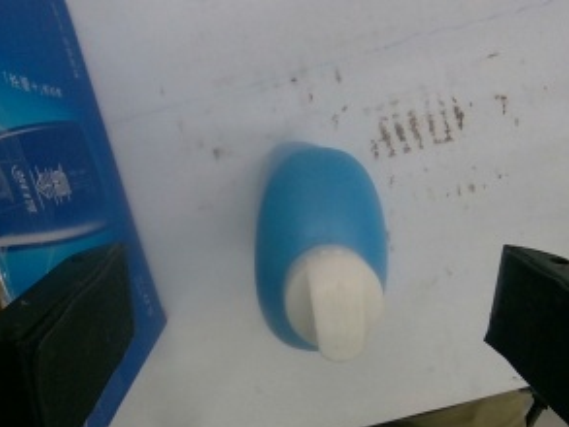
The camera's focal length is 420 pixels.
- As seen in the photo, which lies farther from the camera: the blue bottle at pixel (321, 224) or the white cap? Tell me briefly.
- That would be the blue bottle.
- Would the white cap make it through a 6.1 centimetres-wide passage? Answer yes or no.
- Yes.
